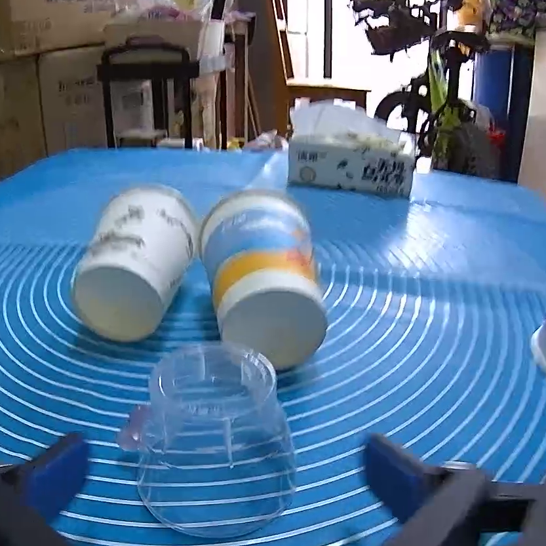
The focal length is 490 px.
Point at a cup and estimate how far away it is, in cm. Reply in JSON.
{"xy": [134, 264], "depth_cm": 23.8}
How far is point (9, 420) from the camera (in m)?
0.209
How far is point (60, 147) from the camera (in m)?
0.872
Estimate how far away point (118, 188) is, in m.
0.499
